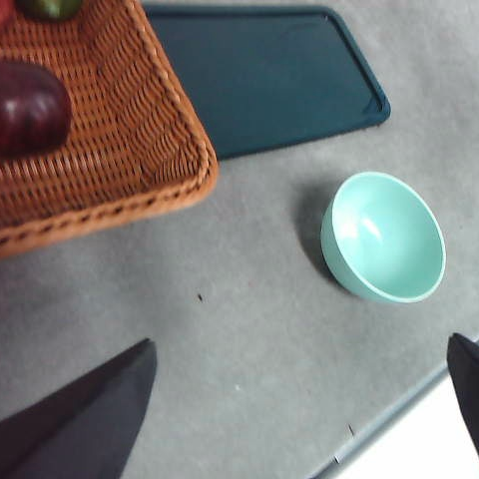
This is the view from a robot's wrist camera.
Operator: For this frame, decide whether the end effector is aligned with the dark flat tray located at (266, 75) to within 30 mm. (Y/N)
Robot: N
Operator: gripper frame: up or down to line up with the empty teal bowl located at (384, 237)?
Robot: down
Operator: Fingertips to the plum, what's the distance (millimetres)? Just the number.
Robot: 247
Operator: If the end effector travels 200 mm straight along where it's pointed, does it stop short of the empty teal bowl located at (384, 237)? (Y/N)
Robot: Y
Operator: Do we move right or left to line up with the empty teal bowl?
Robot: right
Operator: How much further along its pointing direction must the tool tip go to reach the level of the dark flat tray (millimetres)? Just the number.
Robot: 391
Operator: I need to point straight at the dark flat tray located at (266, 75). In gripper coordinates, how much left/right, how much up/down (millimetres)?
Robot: left by 39; up by 67
